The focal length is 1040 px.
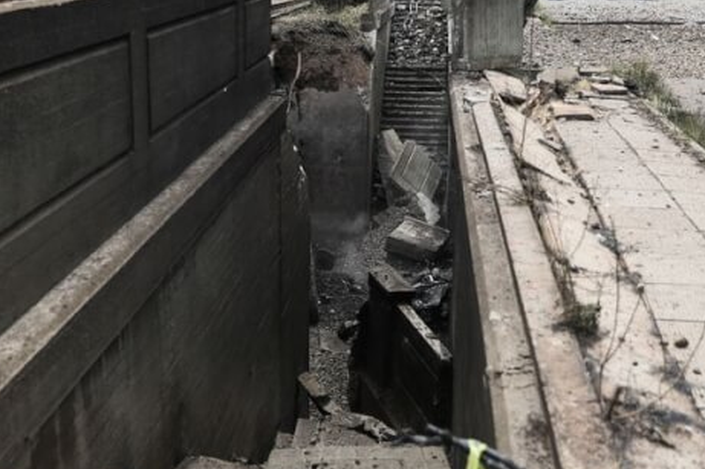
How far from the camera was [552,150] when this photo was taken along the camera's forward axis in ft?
29.2

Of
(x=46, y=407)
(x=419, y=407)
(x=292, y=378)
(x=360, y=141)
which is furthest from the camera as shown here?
(x=360, y=141)

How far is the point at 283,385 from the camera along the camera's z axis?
10.4 m

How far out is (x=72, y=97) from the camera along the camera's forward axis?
4.89 m

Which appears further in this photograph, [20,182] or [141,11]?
[141,11]

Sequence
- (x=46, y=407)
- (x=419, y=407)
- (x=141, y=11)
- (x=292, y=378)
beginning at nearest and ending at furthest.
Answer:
(x=46, y=407) < (x=141, y=11) < (x=419, y=407) < (x=292, y=378)

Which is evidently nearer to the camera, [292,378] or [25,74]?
[25,74]

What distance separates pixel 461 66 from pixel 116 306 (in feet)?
30.2

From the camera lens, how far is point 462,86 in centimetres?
1249

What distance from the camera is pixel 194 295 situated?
263 inches

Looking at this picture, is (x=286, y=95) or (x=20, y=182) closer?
(x=20, y=182)

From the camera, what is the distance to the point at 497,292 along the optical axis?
5.15m

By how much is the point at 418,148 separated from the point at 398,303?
504cm

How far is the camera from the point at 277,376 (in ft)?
33.0

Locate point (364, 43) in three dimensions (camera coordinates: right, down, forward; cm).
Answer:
(18, -284, 1549)

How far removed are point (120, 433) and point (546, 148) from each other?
16.4 feet

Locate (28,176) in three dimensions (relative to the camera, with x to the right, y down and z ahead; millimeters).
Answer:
(-1380, -247, 4377)

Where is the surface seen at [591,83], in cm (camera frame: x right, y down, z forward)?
(290, -184, 1275)

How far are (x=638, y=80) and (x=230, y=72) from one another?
6.30 metres

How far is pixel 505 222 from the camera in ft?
20.7

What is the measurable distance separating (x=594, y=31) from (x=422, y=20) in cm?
380

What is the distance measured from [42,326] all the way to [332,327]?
9165 millimetres

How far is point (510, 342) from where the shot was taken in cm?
443
